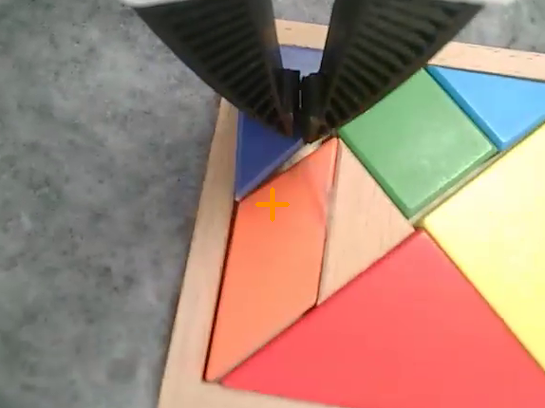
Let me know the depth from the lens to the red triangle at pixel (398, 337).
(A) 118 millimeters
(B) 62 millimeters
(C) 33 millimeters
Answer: (A)
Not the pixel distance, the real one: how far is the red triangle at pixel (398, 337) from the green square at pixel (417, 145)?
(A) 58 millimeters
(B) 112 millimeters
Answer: (A)
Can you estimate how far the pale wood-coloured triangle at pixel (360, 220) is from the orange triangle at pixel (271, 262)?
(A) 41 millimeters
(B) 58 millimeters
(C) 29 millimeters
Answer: (C)
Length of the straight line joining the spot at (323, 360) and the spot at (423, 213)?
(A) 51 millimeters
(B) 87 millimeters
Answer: (A)
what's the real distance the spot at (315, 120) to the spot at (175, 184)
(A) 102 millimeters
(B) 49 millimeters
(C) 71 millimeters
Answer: (B)
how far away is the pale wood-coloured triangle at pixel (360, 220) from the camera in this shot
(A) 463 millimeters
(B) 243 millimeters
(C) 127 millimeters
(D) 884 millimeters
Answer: (C)
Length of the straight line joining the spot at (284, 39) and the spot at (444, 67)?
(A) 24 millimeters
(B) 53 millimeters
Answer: (B)
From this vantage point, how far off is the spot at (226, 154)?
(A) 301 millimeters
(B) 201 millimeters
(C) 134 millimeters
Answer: (C)
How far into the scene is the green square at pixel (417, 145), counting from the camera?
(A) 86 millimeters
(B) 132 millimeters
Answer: (B)
